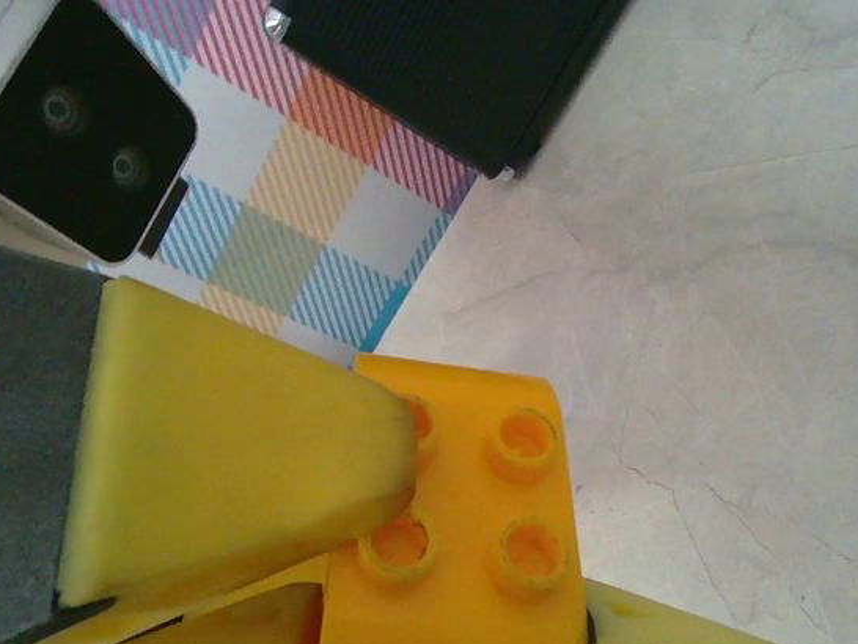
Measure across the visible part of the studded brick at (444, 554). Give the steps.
Physical size: about 3.0 cm
Edge pixels: (333, 554), (577, 554)
Size in the image = 577 - 333 = 244 px
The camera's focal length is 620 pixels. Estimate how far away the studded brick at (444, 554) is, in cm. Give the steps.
Distance from the camera = focal length * physical size / size in the image = 620 * 3.0 / 244 = 7.6 cm
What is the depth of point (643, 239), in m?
0.343
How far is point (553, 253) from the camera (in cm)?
41.1
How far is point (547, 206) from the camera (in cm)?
43.9
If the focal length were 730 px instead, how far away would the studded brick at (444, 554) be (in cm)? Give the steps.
Distance from the camera = focal length * physical size / size in the image = 730 * 3.0 / 244 = 9.0 cm
